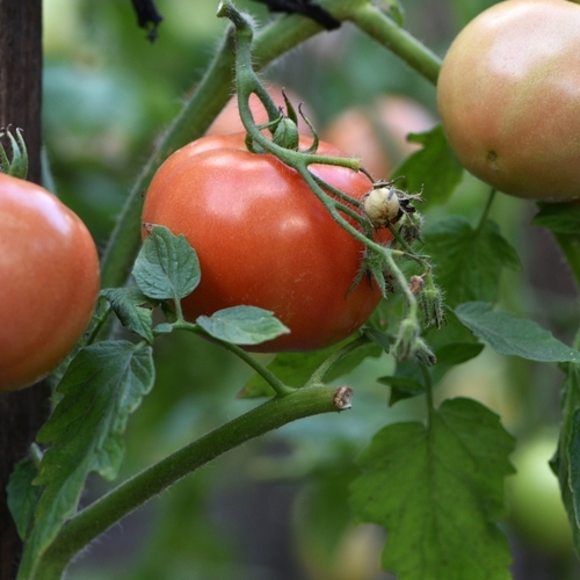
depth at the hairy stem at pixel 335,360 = 0.467m.
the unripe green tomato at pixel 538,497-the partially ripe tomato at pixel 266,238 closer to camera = The partially ripe tomato.
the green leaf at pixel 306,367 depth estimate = 0.560m.
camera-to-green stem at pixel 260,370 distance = 0.454m.
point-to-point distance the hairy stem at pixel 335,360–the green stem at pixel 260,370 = 0.028m.
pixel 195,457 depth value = 0.470m.
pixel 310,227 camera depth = 0.453m.
